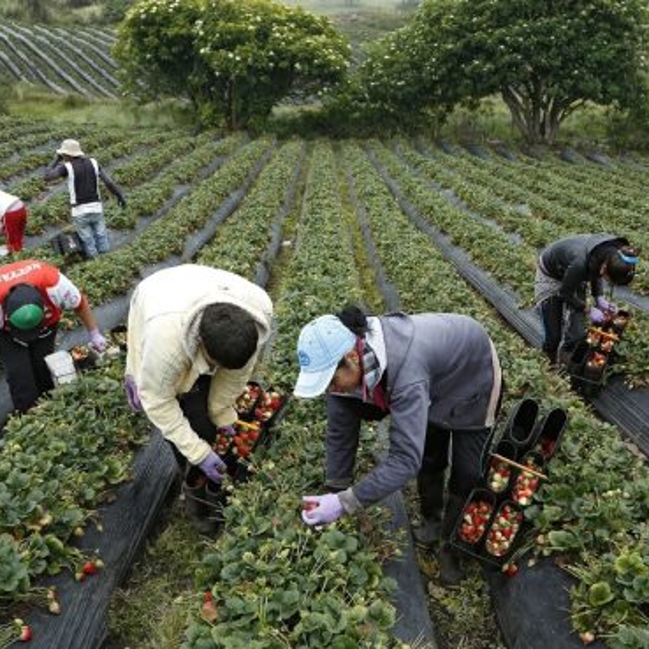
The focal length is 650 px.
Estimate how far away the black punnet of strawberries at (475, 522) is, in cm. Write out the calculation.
Opposite edges: (481, 499), (467, 543)
True size ≈ 29.9 cm
Apparent size = sqrt((481 - 467)^2 + (543 - 499)^2) = 46 px
Depth = focal length * true size / apparent size = 650 * 29.9 / 46 = 422.5 cm
